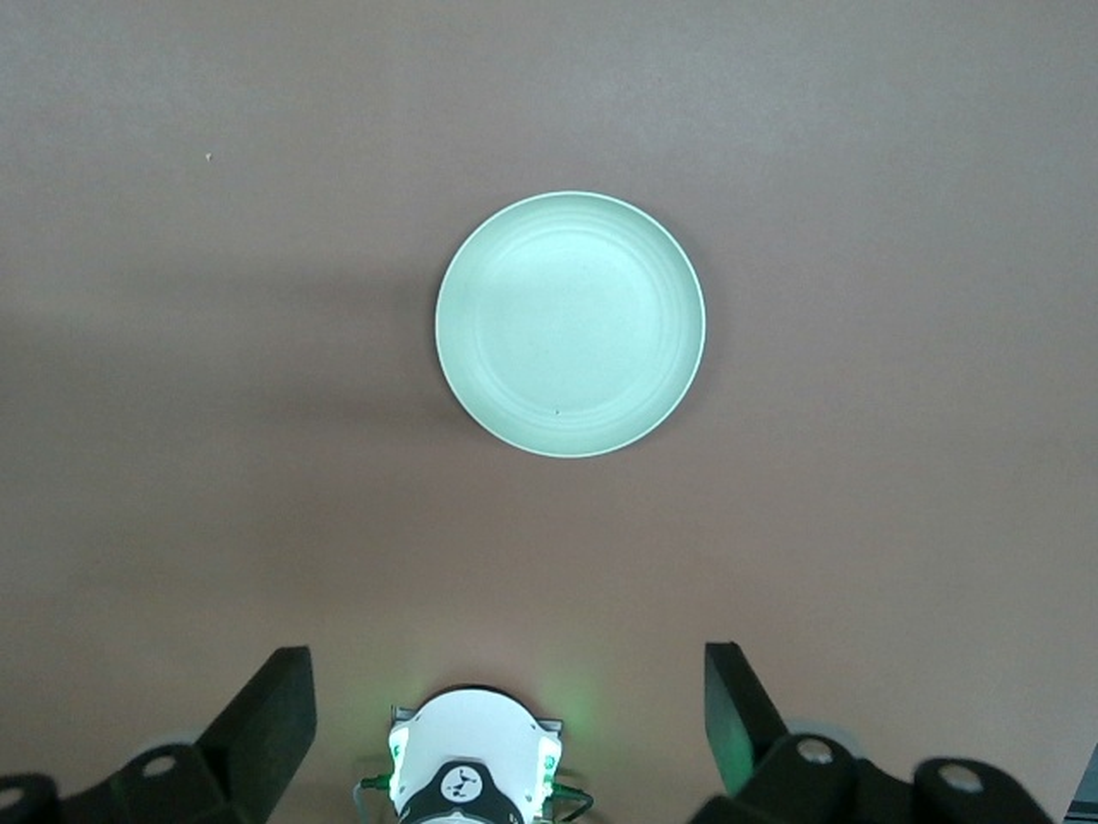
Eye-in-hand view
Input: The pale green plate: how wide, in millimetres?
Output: 225
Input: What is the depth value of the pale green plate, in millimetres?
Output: 570
